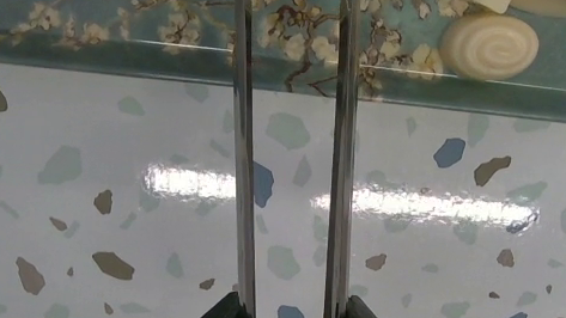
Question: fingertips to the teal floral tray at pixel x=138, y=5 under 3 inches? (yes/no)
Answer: no

